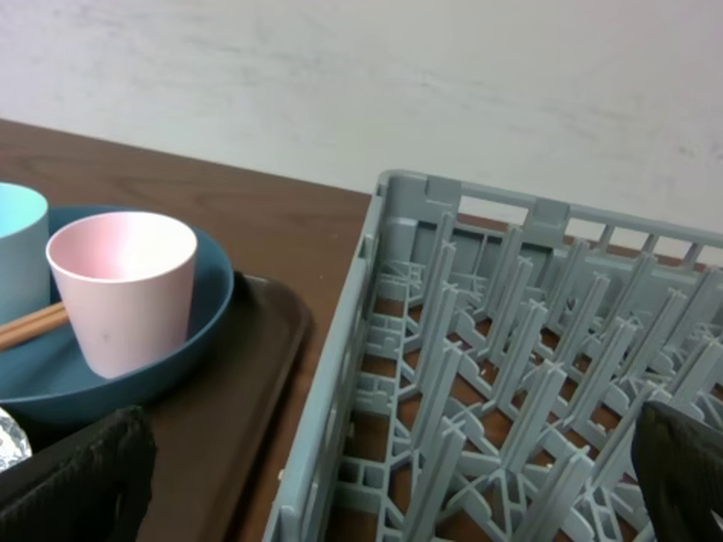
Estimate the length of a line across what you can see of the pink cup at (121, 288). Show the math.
Real size ≈ 6.8 cm
Endpoints: (67, 309), (193, 262)
Size in pixels = √((193 - 67)² + (309 - 262)²) = 134 px
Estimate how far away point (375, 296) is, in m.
0.381
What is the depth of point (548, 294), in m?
0.419
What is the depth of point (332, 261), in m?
0.464
